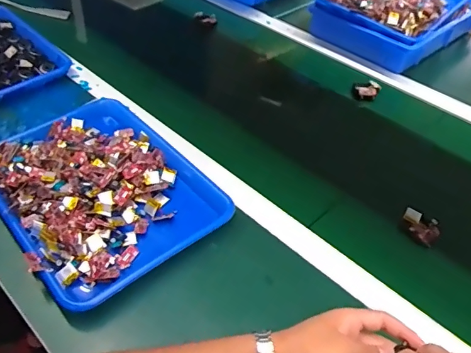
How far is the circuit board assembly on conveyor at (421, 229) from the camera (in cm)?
59.4
